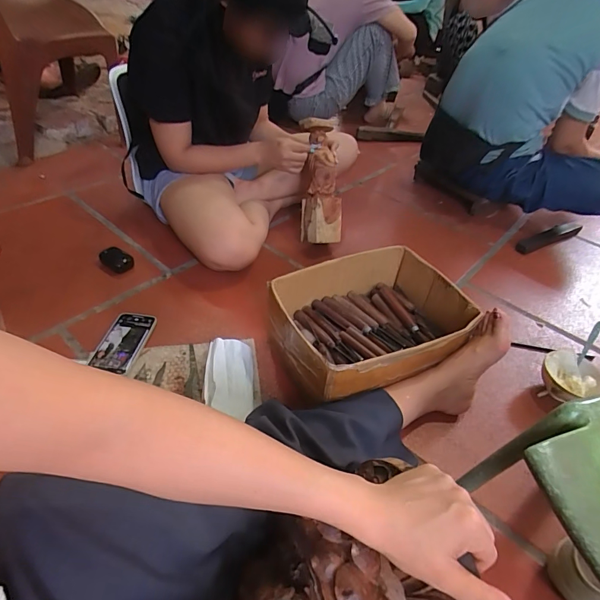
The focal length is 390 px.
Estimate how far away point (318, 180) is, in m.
0.97
